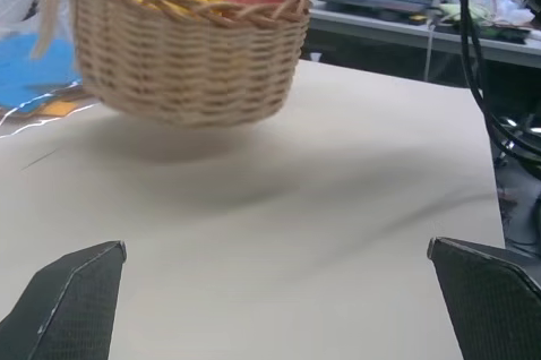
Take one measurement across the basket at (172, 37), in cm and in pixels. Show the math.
Physical size: about 17.4 cm
Edge pixels: (75, 37), (303, 37)
Size in the image = 303 - 75 = 228 px
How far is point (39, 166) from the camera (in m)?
0.370
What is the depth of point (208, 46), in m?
0.307
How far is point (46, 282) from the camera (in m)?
0.074
